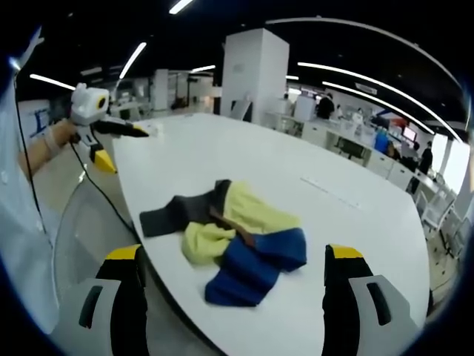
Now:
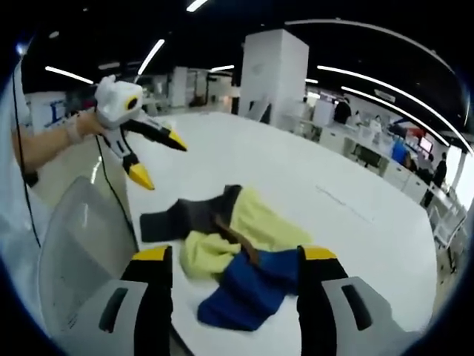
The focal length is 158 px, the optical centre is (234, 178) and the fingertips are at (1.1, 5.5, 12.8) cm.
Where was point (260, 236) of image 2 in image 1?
[252, 222]
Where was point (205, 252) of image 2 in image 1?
[205, 239]
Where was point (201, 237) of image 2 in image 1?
[199, 227]
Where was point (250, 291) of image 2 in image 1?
[249, 270]
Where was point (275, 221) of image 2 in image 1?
[264, 208]
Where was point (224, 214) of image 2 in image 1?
[217, 206]
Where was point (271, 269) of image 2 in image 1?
[266, 249]
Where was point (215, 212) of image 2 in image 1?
[210, 204]
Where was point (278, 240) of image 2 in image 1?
[268, 224]
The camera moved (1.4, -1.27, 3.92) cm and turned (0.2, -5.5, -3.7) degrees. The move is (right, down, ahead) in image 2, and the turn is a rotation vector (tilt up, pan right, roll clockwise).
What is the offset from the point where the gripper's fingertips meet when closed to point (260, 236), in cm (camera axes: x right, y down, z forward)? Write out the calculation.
Same point in image 1: (252, 222)
Lens distortion: too large to triangulate
Depth ≈ 29.0 cm
Right of the camera ≈ 5.1 cm
Down from the camera ≈ 11.4 cm
Offset = (right, down, depth) - fingertips = (5.1, 11.4, 29.0) - (1.1, 5.5, 12.8) = (4.0, 5.9, 16.2) cm
Would the fingertips close on that exact spot? no
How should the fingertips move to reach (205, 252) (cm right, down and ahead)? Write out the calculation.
Same point in image 1: (205, 239)
Lens distortion: too large to triangulate
Depth ≈ 25.5 cm
Right of the camera ≈ -5.1 cm
Down from the camera ≈ 13.1 cm
Offset = (right, down, depth) - fingertips = (-5.1, 13.1, 25.5) - (1.1, 5.5, 12.8) = (-6.2, 7.6, 12.7) cm
Would the fingertips close on that exact spot? no
